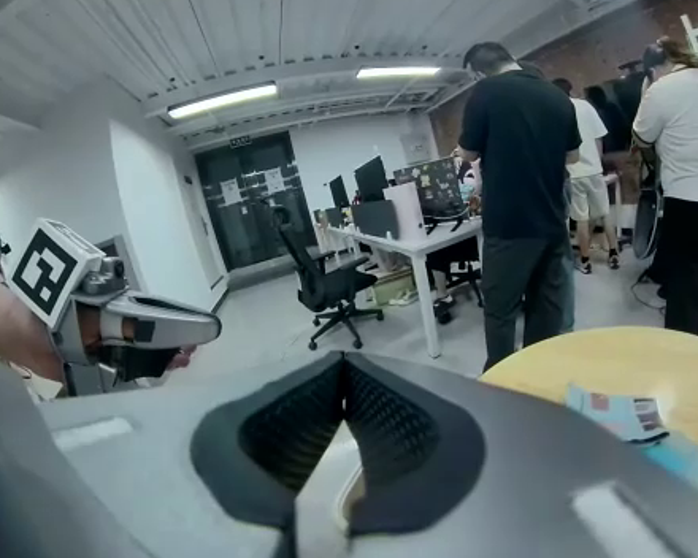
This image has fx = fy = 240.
depth at the surface at (524, 178) - 0.7 metres
lens-to-surface at (329, 167) distance - 4.2 metres
Distance (the surface at (284, 45), the surface at (253, 236)) - 3.3 metres
farther from lens, the surface at (473, 225) or the surface at (253, 236) - The surface at (253, 236)
